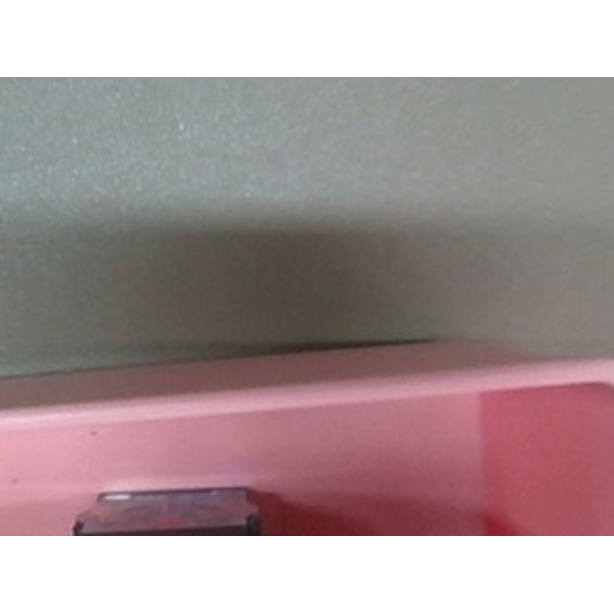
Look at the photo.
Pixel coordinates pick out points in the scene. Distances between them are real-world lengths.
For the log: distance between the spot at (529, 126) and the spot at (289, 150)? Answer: 2.0 inches.
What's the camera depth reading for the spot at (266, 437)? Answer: 7.5 inches.
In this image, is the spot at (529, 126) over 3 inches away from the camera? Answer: Yep.
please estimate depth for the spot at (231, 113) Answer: 7.3 inches.
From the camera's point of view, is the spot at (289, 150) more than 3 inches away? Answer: Yep.
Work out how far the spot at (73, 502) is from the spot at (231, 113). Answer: 3.5 inches.
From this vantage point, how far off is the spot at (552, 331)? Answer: 7.7 inches.
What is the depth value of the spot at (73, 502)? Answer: 7.4 inches.
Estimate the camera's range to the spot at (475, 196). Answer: 7.6 inches.
